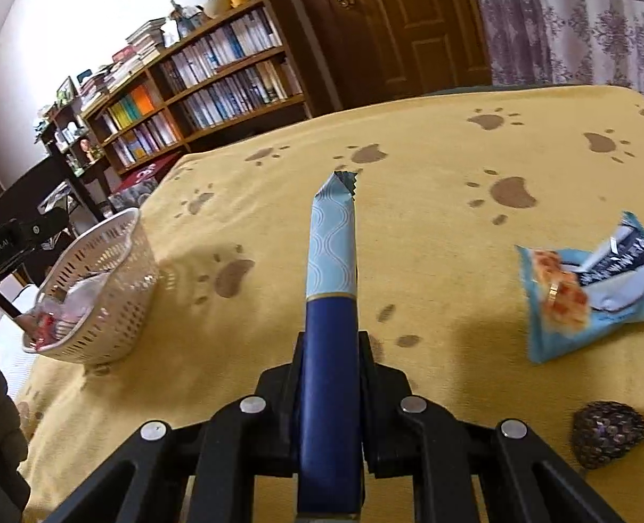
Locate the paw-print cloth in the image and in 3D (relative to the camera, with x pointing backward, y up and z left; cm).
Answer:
(441, 162), at (-29.0, 9.6, -11.5)

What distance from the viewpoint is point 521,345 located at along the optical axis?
5.97 inches

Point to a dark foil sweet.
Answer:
[606,434]

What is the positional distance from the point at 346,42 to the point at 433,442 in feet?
5.48

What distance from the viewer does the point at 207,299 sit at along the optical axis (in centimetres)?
27.3

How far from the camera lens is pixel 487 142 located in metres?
0.29

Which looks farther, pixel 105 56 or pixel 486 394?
pixel 105 56

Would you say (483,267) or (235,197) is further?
(235,197)

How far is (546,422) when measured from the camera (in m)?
0.12

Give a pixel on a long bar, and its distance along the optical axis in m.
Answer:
(329, 311), 0.096 m

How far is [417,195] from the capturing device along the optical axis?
0.27 meters

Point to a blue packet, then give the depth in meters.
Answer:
(601, 285), 0.119 meters

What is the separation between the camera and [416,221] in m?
0.25

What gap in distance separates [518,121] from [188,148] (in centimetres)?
184.2

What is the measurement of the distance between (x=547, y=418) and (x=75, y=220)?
12.255 ft

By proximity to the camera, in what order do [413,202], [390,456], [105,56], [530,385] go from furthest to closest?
1. [105,56]
2. [413,202]
3. [530,385]
4. [390,456]

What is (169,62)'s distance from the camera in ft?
4.64

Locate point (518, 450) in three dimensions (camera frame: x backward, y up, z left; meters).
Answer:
(-0.056, -0.044, -0.045)

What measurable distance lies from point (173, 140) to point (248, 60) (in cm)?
77.4

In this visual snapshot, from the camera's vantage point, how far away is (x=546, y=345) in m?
0.14

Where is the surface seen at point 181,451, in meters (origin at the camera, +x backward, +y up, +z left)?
(-0.066, -0.047, 0.035)
